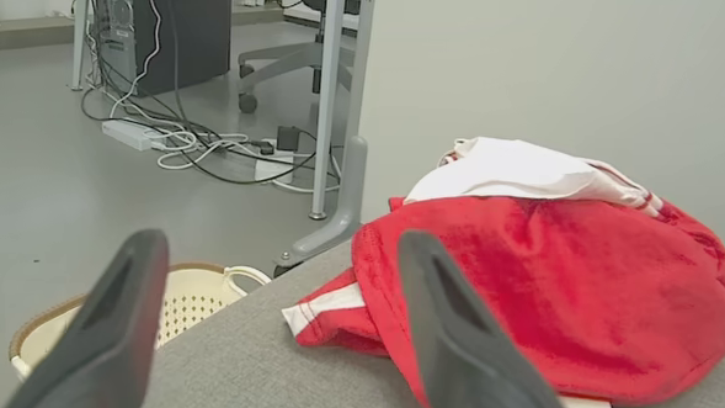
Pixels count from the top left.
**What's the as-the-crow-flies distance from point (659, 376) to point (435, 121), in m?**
0.753

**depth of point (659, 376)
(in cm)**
31.2

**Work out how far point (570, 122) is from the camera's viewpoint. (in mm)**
888

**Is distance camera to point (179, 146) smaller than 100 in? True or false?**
true

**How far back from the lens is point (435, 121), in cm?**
103.0

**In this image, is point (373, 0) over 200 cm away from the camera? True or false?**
false

